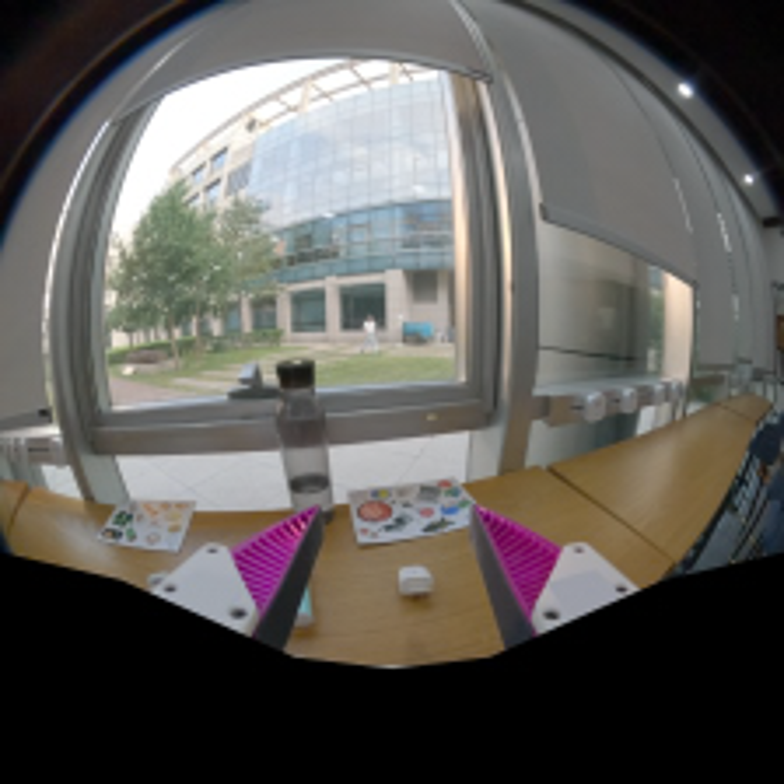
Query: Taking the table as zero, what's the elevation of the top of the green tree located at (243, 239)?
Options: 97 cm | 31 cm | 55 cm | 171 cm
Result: 55 cm
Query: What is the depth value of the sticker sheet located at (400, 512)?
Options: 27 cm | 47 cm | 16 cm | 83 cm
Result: 47 cm
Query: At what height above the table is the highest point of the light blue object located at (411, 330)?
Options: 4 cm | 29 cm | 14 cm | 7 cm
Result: 29 cm
